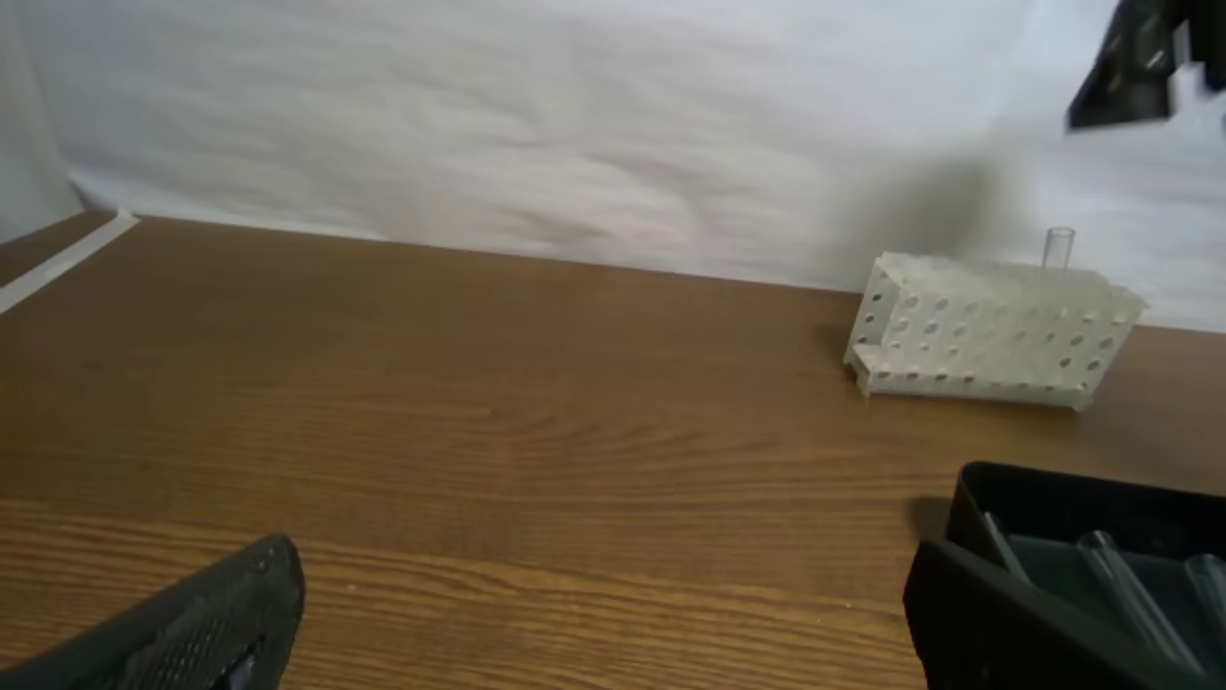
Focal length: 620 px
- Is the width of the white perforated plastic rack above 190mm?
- no
